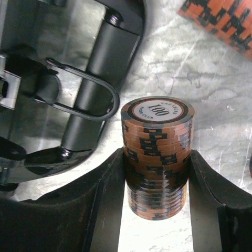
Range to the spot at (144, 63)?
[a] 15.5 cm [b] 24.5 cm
a
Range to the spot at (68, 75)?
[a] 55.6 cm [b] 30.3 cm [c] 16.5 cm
c
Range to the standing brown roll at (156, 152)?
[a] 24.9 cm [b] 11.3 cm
b
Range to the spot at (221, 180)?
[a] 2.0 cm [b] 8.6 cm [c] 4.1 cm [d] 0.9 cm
b
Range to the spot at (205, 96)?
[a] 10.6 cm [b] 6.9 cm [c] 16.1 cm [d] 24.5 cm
c
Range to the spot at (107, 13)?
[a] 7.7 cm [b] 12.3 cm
b
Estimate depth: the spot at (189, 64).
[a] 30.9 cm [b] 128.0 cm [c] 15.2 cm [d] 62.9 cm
c
